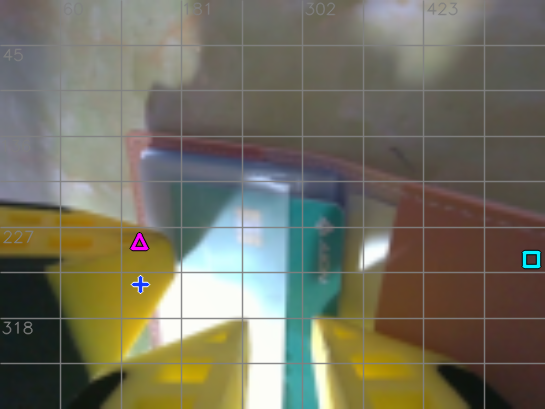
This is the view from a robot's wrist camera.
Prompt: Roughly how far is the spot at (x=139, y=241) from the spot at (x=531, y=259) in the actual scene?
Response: about 94 mm

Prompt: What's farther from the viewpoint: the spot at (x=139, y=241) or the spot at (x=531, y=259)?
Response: the spot at (x=139, y=241)

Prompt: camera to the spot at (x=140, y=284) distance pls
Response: about 92 mm

